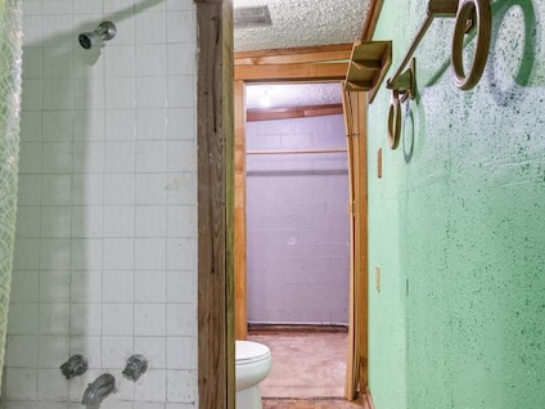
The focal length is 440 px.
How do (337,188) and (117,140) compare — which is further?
(337,188)

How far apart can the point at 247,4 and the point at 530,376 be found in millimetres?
2177

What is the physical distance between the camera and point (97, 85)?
4.61ft

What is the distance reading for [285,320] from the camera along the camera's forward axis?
172 inches

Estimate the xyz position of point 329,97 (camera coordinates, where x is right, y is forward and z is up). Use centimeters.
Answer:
(54, 416, 100)

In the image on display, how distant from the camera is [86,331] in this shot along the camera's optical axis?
1358mm

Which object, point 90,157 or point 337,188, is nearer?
point 90,157

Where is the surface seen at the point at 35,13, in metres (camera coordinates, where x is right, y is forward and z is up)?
(-0.73, 1.44, 0.59)

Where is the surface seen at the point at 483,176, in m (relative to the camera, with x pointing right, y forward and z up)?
(0.41, 0.83, 0.05)

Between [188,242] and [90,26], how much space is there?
734mm

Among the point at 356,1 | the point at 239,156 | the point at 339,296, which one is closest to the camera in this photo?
the point at 356,1

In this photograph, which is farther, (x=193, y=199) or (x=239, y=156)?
(x=239, y=156)

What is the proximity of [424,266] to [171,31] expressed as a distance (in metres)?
1.04

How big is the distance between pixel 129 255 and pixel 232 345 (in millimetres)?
424

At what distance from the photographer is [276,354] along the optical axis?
3657 millimetres

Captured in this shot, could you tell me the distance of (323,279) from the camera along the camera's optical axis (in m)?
4.37

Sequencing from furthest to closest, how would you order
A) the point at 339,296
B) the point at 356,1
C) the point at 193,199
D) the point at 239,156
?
the point at 339,296 → the point at 239,156 → the point at 356,1 → the point at 193,199

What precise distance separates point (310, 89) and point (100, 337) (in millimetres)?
3039

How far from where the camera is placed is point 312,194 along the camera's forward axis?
14.5 ft

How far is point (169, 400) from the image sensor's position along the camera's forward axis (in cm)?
131

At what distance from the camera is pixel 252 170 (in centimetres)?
447

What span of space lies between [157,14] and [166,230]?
66 centimetres

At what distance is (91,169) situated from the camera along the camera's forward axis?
1.39 meters
